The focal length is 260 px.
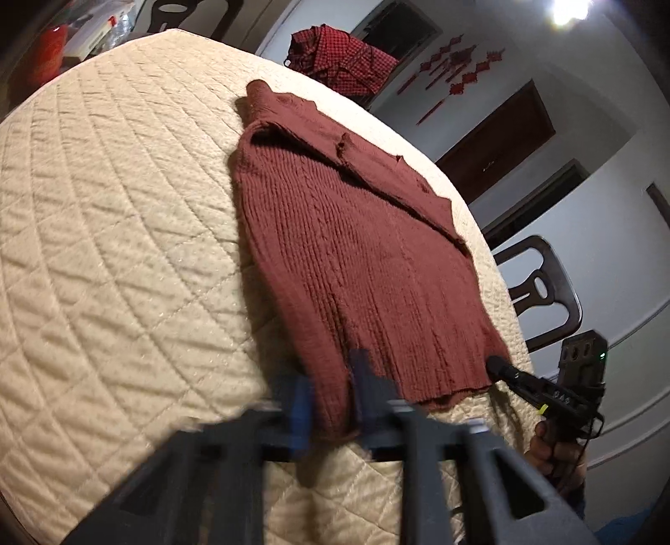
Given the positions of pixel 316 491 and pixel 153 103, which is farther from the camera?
pixel 153 103

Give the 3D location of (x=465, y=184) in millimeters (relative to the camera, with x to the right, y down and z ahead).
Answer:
(1626, -1254, 2632)

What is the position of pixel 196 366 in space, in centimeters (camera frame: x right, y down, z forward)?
(-5.8, 3.4, 9.7)

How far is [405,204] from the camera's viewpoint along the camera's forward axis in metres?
0.290

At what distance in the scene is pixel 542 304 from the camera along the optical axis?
2.143 ft

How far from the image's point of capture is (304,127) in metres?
0.240

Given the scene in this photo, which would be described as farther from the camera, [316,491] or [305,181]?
[305,181]

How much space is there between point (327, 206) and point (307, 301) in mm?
92

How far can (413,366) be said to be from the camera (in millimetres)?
167

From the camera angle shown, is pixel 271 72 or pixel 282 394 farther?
pixel 271 72

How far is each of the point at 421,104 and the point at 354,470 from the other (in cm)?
321.6

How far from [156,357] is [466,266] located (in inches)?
14.39

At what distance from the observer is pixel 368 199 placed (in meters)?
0.251

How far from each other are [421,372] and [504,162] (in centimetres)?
326.6

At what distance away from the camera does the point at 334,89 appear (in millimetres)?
904

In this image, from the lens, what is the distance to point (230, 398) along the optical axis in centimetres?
9.9

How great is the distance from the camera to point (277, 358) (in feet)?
0.404
